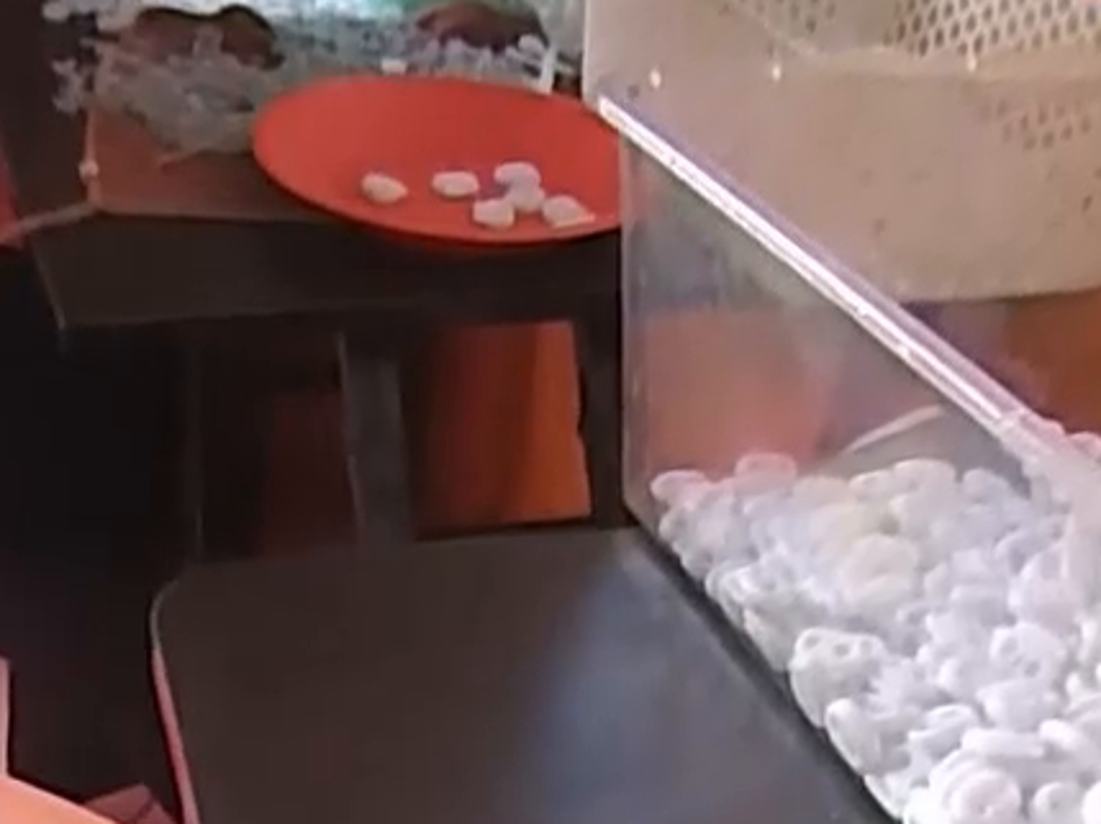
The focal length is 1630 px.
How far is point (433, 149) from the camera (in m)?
0.77
